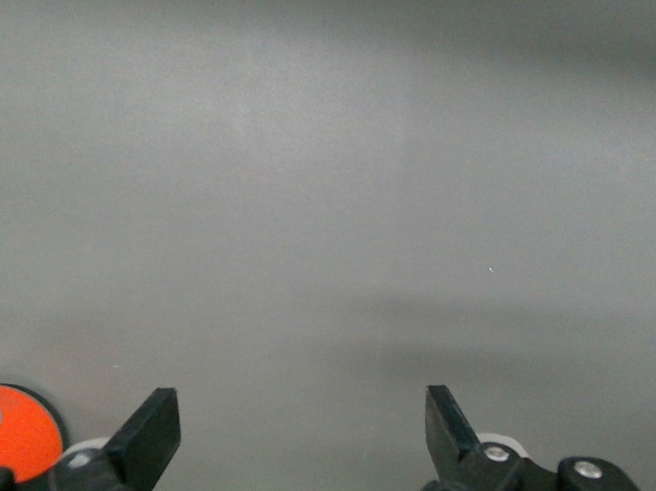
Query: Distance, the surface at (263, 330) to the surface at (373, 85)?
Result: Looks like 359 mm.
Query: Distance, the surface at (425, 308) to the surface at (5, 179)?
Result: Looks like 598 mm.
Query: Distance, the surface at (128, 473) to the surface at (286, 335)?
Result: Looks like 479 mm.
Query: In terms of depth, which comes first from the camera: the surface at (128, 473) or the surface at (373, 85)?
Result: Pretty sure it's the surface at (128, 473).
Query: the camera and the surface at (5, 179) less than 800 mm apart? Yes or no?
Result: yes
